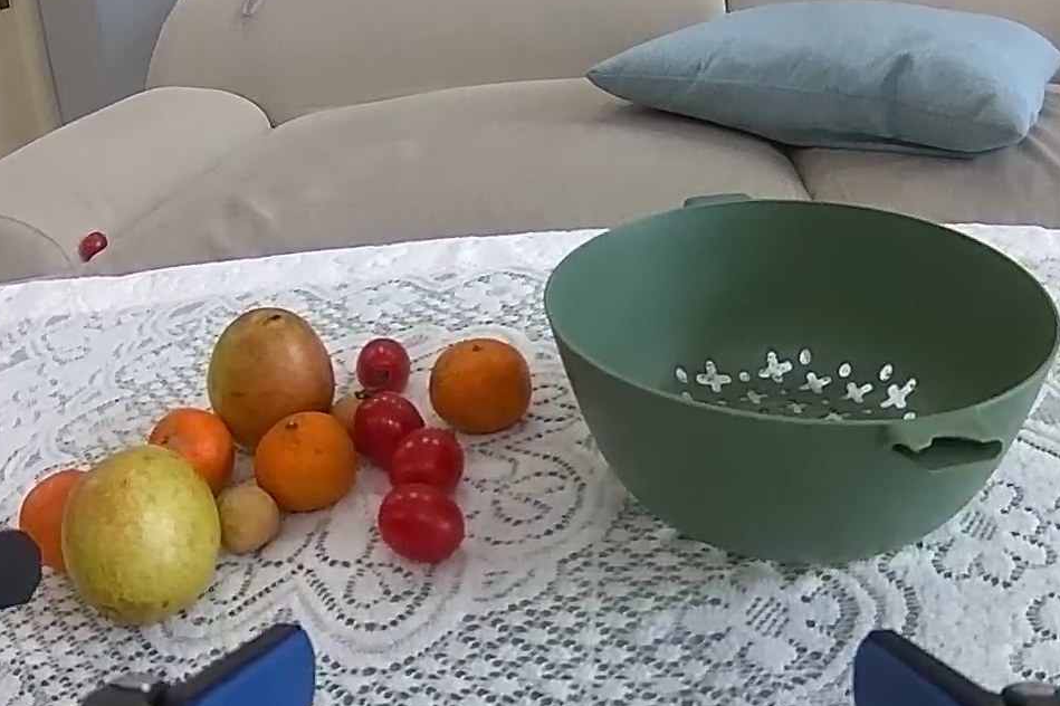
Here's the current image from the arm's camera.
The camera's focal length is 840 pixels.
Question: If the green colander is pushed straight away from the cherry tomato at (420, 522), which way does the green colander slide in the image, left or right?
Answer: right

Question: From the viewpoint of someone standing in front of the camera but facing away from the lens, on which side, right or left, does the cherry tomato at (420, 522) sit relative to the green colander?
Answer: left

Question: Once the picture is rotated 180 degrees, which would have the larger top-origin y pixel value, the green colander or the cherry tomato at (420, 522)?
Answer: the green colander

